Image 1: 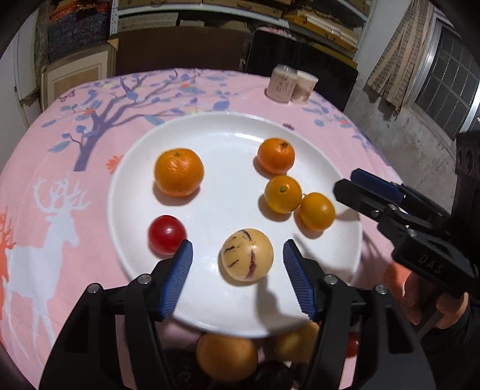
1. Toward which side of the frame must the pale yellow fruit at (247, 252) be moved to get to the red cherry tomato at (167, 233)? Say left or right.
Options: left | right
left
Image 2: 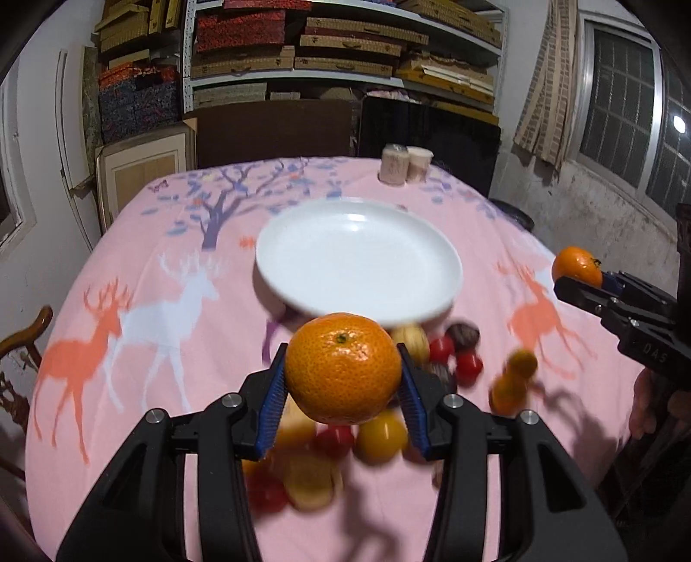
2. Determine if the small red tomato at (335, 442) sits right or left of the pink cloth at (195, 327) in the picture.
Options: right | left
right
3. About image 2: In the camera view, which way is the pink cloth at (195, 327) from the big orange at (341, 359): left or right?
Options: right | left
left
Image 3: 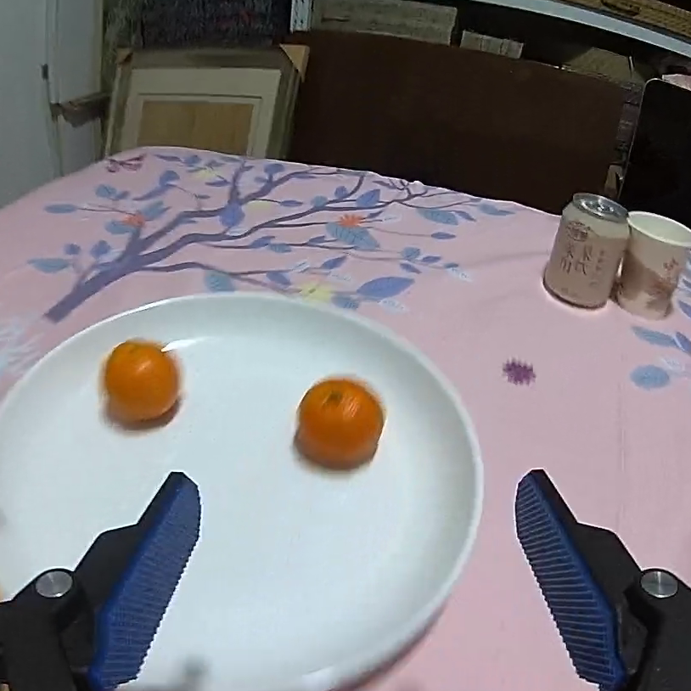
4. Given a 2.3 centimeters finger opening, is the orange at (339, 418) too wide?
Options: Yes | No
Yes
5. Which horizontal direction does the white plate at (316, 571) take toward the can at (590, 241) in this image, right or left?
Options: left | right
right
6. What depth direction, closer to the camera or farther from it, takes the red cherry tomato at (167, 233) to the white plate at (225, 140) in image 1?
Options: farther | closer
farther
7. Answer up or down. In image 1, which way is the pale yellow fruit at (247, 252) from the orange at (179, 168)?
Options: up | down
down
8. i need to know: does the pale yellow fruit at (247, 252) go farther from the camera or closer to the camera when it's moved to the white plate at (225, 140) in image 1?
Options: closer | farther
farther
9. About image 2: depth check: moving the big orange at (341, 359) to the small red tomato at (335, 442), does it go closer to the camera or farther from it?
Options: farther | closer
farther
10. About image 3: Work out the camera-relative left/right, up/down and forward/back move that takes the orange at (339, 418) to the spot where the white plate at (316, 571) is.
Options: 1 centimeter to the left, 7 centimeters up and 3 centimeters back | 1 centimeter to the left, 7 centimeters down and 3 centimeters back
1 centimeter to the left, 7 centimeters down and 3 centimeters back
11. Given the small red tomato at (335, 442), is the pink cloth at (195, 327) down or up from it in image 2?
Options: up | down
up
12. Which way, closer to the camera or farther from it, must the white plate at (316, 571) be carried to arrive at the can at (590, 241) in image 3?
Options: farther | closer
farther
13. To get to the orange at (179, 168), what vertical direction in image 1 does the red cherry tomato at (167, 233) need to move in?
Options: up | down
up
